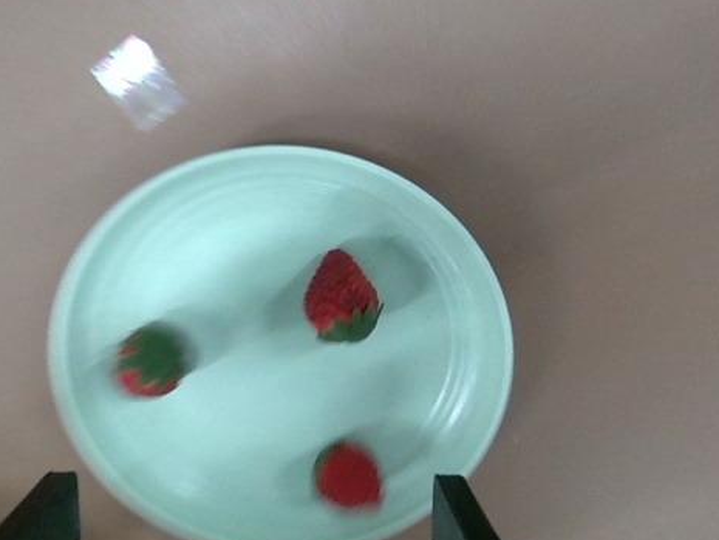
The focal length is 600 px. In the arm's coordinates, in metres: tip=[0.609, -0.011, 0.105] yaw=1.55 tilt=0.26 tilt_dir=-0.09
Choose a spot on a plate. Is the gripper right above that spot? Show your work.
Plate: at (282, 345)
Spot straight below the gripper: (276, 311)
Gap right in the image ~ 0.002 m
Gap up in the image ~ -0.017 m
Image right, in the arm's axes = (cos(yaw), sin(yaw)) = (cos(1.55), sin(1.55)) = (0.021, 1.000)
Image up, in the arm's axes = (-sin(yaw), cos(yaw)) = (-1.000, 0.021)
Move = gap right * image right + gap up * image up = 0.002 * (0.021, 1.000) + (-0.017) * (-1.000, 0.021) = (0.017, 0.002) m
Goal = tip + move = (0.609, -0.011) + (0.017, 0.002) = (0.626, -0.009) m
Length of the move = sqrt(0.017**2 + 0.002**2) = 0.017 m
Lined up (within 0.02 m)? 0.017 < 0.02, so yes
